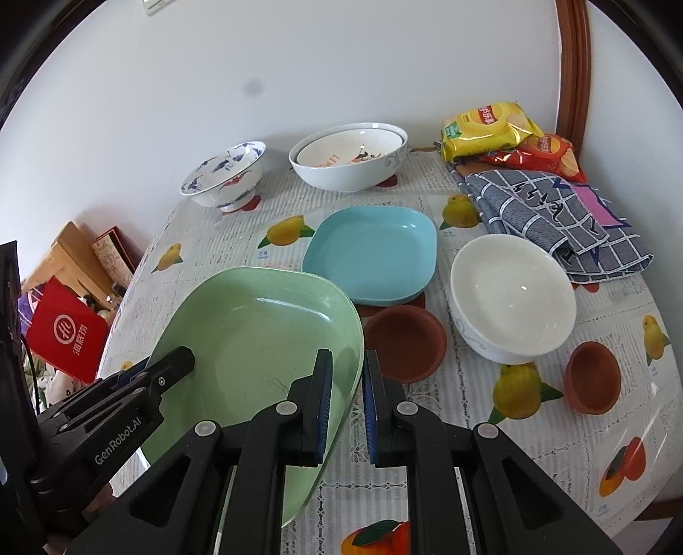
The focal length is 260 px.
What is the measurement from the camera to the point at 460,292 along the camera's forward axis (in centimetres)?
19.8

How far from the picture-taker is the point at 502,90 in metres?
0.359

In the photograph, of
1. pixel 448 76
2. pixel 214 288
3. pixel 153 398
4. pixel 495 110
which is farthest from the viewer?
pixel 448 76

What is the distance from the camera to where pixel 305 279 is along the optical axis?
0.524 feet

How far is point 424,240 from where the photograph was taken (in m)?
0.293

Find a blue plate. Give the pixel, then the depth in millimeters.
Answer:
[375,252], 306 millimeters

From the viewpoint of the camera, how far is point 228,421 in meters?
0.137

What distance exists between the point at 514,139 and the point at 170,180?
0.737 m

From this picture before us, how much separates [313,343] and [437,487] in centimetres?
11.8

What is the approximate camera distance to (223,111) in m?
0.404

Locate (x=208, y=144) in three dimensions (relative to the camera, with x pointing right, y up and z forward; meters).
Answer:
(-0.307, 0.324, 0.455)

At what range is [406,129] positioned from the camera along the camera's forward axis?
0.458 metres

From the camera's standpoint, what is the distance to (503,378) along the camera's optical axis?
0.648ft

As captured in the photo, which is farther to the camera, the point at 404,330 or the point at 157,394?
the point at 404,330

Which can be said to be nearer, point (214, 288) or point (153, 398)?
point (153, 398)

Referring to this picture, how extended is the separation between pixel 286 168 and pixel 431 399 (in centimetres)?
50.5

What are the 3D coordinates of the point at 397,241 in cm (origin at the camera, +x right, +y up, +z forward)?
(6.0, 5.9, 30.8)

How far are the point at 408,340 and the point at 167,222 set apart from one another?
0.579m

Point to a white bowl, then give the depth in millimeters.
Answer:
[512,295], 219 millimeters
